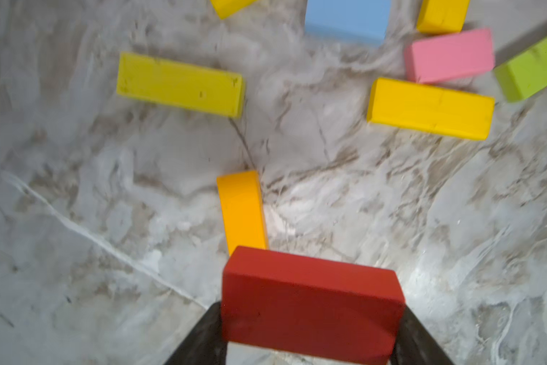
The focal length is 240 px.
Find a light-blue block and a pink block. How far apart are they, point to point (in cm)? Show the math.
Light-blue block: at (348, 11), depth ≈ 18.1 cm
Pink block: at (450, 56), depth ≈ 18.6 cm
Gap in the image plane ≈ 8.4 cm
Depth gap = 18.6 - 18.1 = 0.5 cm
Total distance = sqrt(gap in the image plane^2 + depth gap^2) = sqrt(8.4^2 + 0.5^2) = 8.4 cm
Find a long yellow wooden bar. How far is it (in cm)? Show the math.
Pixel: (429, 108)
Edges: (370, 99), (492, 119)
Size in the image = sqrt((492 - 370)^2 + (119 - 99)^2) = 124 px
True size ≈ 9.6 cm
Distance = focal length * true size / size in the image = 240 * 9.6 / 124 = 18.6 cm
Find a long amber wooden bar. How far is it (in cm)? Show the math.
Pixel: (242, 208)
Edges: (222, 215), (262, 209)
Size in the image = sqrt((262 - 222)^2 + (215 - 209)^2) = 40 px
True size ≈ 3.2 cm
Distance = focal length * true size / size in the image = 240 * 3.2 / 40 = 19.2 cm
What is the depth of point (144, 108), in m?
0.197
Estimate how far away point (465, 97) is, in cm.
18.7
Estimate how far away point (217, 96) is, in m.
0.183
